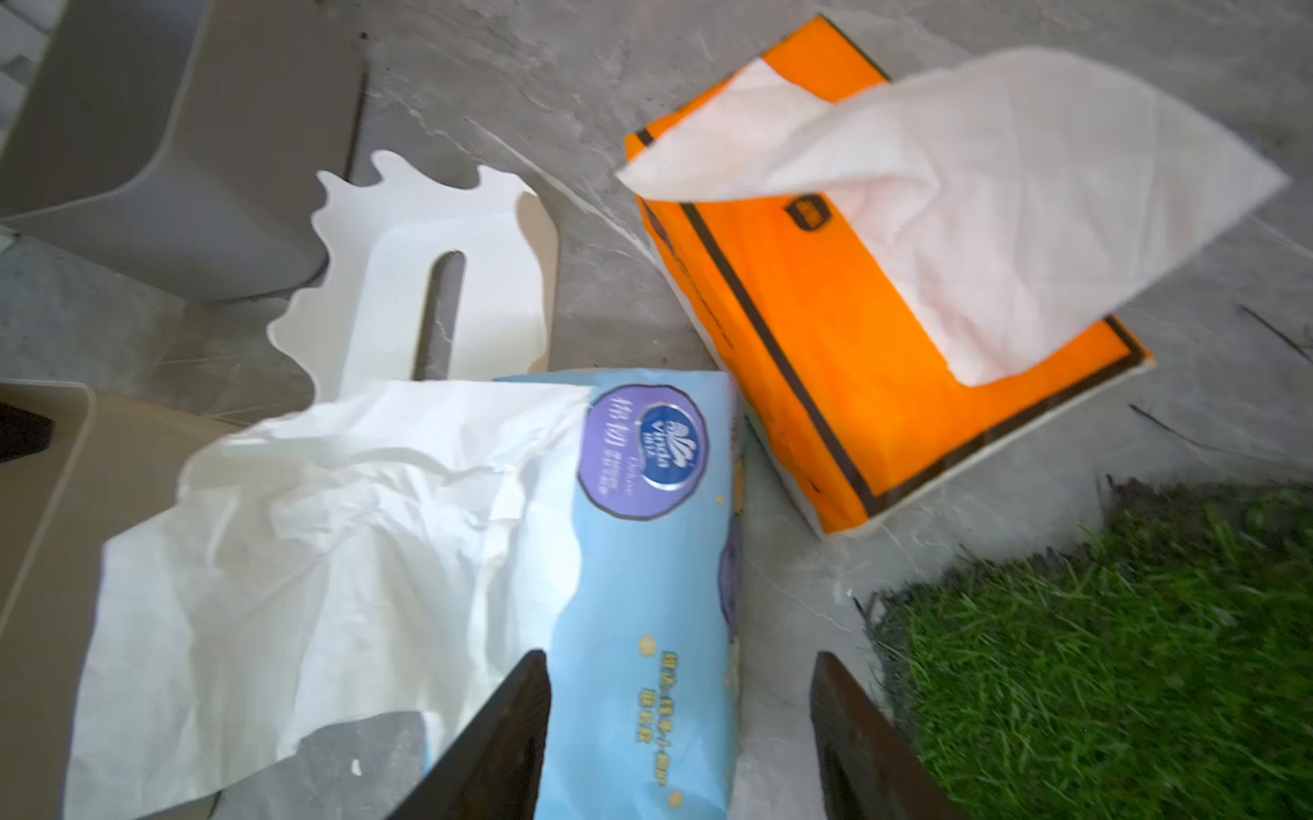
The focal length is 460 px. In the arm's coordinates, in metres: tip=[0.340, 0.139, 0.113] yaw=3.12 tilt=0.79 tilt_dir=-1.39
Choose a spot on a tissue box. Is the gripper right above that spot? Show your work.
Tissue box: at (864, 414)
Where the gripper would land: (704, 640)
Error right in the image ≈ 0.049 m
Error up in the image ≈ 0.059 m
Image right, in the arm's axes = (cos(yaw), sin(yaw)) = (cos(3.12), sin(3.12)) = (-1.000, 0.022)
Image up, in the arm's axes = (-sin(yaw), cos(yaw)) = (-0.022, -1.000)
Move = error right × image right + error up × image up = 0.049 × (-1.000, 0.022) + 0.059 × (-0.022, -1.000) = (-0.050, -0.058) m
Target = tip + move = (0.340, 0.139) + (-0.050, -0.058) = (0.290, 0.081) m
Length of the move = √((-0.050)² + (-0.058)²) = 0.077 m
Lined up (within 0.02 m)? 0.077 ≥ 0.02, so no
